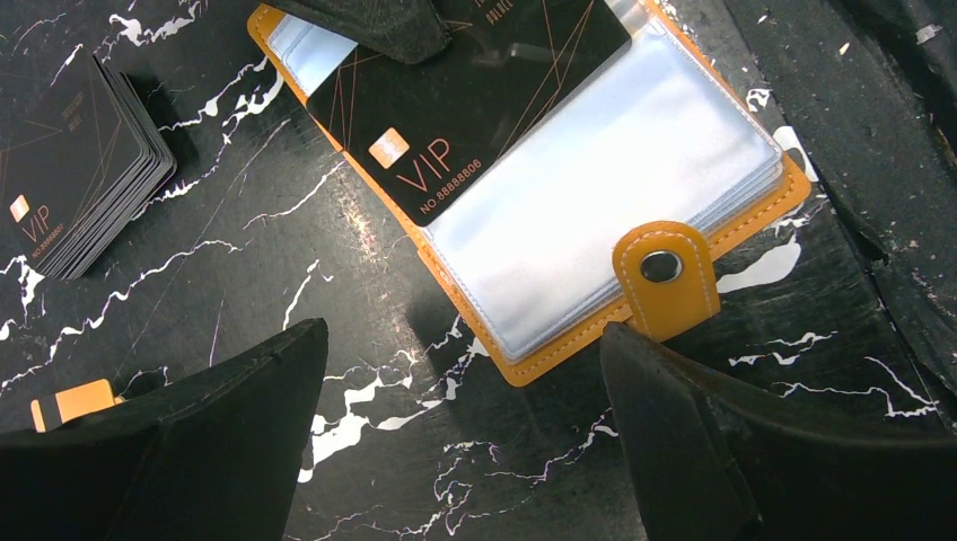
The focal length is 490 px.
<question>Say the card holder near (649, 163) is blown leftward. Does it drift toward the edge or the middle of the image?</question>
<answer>the middle</answer>
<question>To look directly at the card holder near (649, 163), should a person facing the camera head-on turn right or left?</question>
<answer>left</answer>
